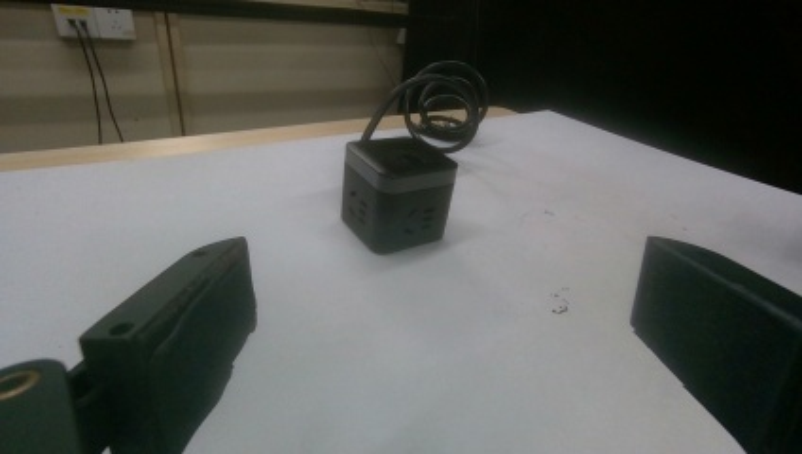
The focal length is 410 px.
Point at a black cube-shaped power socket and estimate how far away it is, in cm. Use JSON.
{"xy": [400, 178], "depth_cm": 24.4}
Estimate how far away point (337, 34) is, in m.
1.583
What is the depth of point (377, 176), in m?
0.245
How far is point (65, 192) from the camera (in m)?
0.280
